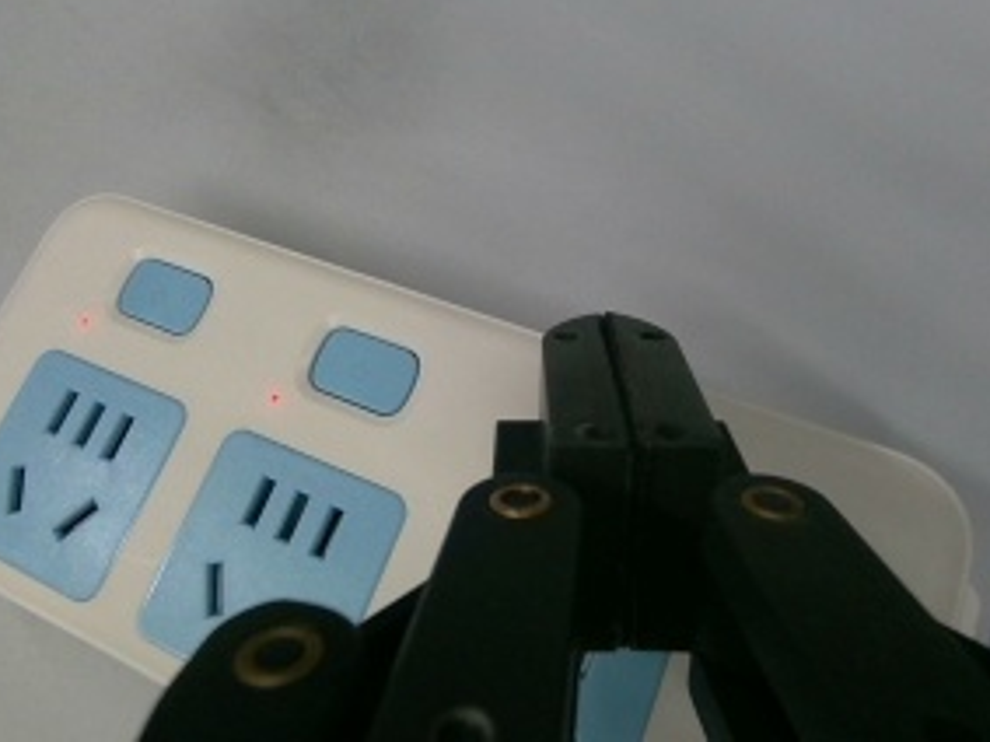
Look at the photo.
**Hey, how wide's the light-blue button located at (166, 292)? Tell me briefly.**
Around 11 millimeters, I'd say.

